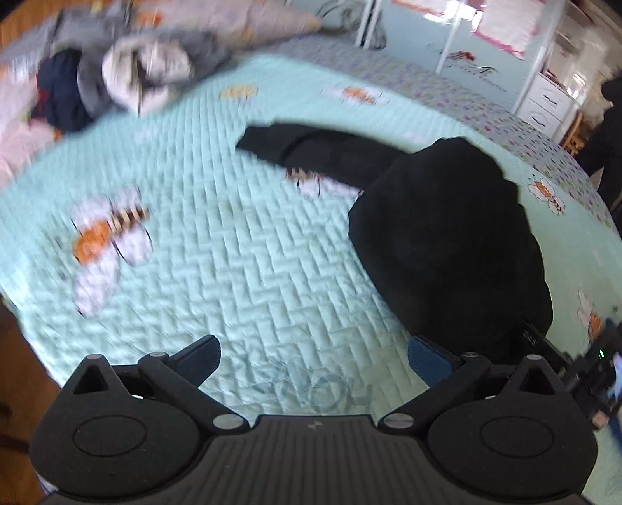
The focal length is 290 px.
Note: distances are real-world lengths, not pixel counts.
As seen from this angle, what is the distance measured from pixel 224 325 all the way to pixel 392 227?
197 mm

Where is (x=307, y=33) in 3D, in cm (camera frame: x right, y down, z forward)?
(-4.0, -123.7, 117.0)

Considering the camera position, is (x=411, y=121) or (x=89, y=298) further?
(x=411, y=121)

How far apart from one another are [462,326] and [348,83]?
723 millimetres

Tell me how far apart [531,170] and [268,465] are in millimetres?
952

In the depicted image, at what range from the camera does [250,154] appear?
1.347 ft

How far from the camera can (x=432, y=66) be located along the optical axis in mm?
1762

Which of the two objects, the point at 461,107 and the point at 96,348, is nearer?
the point at 96,348

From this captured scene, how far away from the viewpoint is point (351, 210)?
0.348 metres

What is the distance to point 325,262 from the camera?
0.315 m

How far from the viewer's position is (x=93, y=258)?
0.847 ft

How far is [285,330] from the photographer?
26.2cm

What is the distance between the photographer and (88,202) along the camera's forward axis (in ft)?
0.984

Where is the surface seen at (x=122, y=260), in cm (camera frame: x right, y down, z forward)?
(-20.9, -0.8, 26.6)

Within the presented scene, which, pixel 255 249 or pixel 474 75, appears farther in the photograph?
pixel 474 75

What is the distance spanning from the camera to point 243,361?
237mm

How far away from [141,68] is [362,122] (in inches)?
20.32
